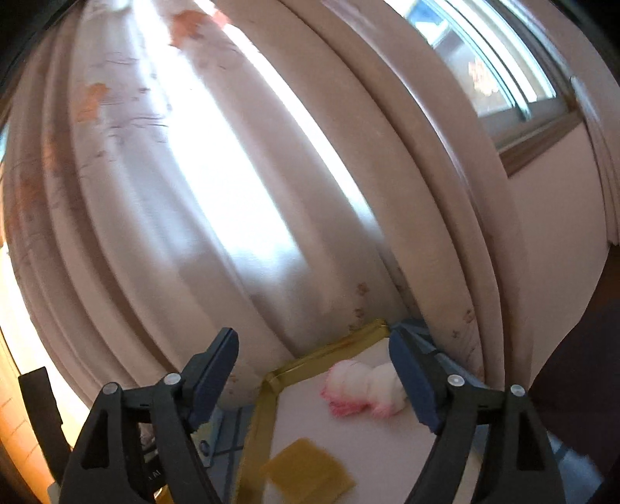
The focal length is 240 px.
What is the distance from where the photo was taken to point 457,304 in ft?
0.75

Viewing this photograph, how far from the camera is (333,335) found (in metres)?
0.37

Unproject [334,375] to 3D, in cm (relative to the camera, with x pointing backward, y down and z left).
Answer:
(-24.7, 12.0, -2.4)

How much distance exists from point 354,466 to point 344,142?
315 mm

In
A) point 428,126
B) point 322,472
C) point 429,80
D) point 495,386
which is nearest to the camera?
point 322,472

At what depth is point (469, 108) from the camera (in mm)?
221

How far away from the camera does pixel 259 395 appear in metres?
0.29

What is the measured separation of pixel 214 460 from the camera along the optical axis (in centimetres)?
24.1

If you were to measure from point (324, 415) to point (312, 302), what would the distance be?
0.16 m

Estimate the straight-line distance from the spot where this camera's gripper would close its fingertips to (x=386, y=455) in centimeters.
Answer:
15.2

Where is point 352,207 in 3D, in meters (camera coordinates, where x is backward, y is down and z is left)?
(-0.320, -0.083, -0.054)

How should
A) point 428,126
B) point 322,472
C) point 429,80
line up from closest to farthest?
point 322,472
point 428,126
point 429,80

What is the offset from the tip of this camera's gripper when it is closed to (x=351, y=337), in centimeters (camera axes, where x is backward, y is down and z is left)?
(-20.8, 6.7, -5.5)

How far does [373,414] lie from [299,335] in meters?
0.18

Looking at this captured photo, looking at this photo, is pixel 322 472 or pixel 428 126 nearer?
pixel 322 472

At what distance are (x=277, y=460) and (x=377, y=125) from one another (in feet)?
1.08

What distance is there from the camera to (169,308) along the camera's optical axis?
12.30 inches

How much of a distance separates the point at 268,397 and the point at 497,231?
40.4cm

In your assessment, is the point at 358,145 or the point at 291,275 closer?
the point at 358,145

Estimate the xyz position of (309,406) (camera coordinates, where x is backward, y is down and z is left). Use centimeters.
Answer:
(-27.8, 18.3, 0.5)

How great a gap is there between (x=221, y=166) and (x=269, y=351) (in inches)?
11.19

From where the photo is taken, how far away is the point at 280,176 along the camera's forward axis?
11.51 inches

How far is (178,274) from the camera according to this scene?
0.989 ft

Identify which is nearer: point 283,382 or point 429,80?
point 429,80

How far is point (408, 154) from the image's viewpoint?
0.20m

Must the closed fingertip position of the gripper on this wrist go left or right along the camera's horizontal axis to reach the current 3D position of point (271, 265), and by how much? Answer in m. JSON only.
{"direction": "left", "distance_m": 0.060}

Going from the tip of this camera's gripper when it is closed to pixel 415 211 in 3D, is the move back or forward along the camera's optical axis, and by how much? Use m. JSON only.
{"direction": "forward", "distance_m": 0.083}
